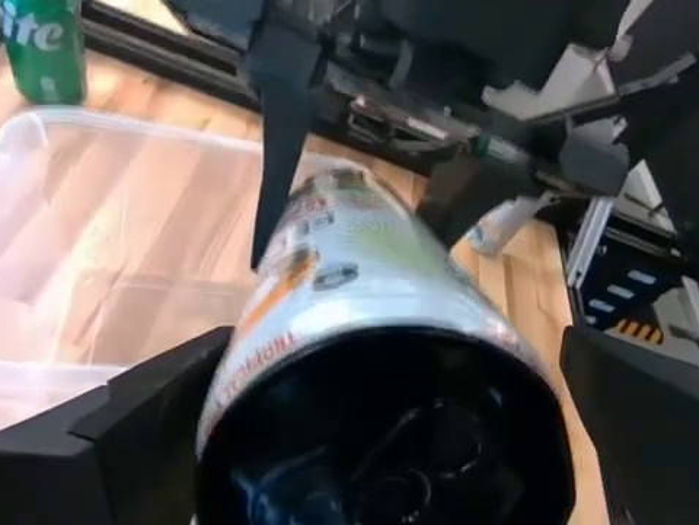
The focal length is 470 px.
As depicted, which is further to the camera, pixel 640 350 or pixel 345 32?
pixel 345 32

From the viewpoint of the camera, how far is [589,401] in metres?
0.095

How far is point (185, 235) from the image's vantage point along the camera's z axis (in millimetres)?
464

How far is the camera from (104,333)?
0.384 m

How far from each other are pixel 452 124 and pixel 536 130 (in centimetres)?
3.4

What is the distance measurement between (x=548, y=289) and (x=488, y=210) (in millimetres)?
457

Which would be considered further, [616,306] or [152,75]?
[616,306]

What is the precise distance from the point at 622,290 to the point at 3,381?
0.807 meters

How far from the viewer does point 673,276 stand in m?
0.719

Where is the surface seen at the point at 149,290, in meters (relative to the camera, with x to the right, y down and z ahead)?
(-0.175, 0.025, 0.418)

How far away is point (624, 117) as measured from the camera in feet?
1.793

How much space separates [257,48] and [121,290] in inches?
12.41

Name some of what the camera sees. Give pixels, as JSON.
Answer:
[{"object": "pale can", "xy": [377, 336]}]

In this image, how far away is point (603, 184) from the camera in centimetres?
17.7

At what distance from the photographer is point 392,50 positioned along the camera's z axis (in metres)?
0.169

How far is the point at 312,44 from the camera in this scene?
16.2cm

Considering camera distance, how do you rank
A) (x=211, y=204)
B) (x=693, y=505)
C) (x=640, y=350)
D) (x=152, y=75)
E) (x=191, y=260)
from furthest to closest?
1. (x=152, y=75)
2. (x=211, y=204)
3. (x=191, y=260)
4. (x=640, y=350)
5. (x=693, y=505)

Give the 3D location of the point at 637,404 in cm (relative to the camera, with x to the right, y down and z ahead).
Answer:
(5.1, 2.5, 8.0)
